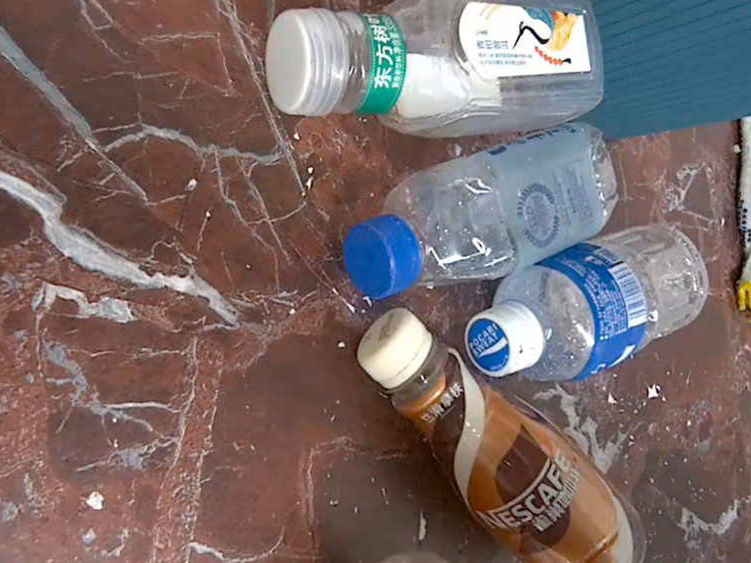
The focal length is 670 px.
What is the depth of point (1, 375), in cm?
23.0
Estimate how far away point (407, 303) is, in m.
0.338
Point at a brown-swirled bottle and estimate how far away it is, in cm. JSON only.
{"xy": [513, 480], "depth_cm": 30.1}
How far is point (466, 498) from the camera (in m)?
0.317
